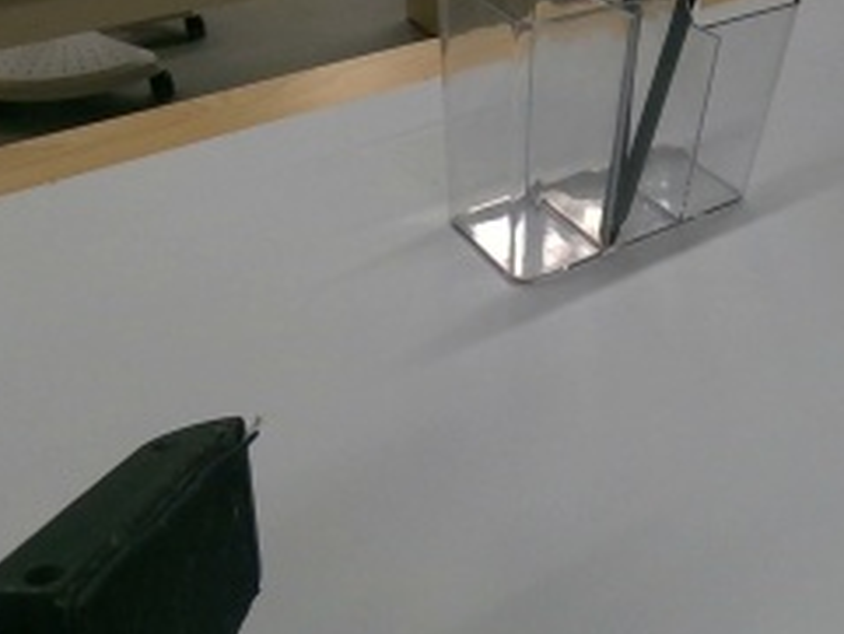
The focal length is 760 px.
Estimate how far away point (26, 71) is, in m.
1.557
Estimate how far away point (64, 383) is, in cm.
26.3
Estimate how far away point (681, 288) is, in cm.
30.1
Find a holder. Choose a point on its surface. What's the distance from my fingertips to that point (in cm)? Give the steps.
Where the fingertips would meet: pixel (564, 452), depth ≈ 11.2 cm
Holder: pixel (604, 85), depth ≈ 25.6 cm
Forward = object depth − fingertip depth = 25.6 − 11.2 = 14.4 cm
Right of the fingertips ≈ 2.7 cm
Down from the fingertips ≈ -11.5 cm
Straight-line distance = √(forward² + right² + down²) = √(14.4² + 2.7² + (-11.5)²) = 18.6 cm
